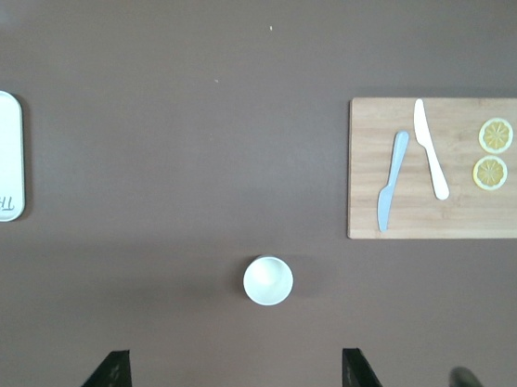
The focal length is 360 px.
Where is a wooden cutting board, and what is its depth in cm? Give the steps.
Location: (473, 212)
Opposite edges: (446, 98), (446, 238)
Size in pixels = 238 - 98 = 140 px
Actual size ≈ 23.7 cm
Depth = focal length * actual size / size in pixels = 360 * 23.7 / 140 = 60.9 cm
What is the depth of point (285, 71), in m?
0.61
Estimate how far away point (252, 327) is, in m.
0.65
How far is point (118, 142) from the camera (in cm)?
61.8
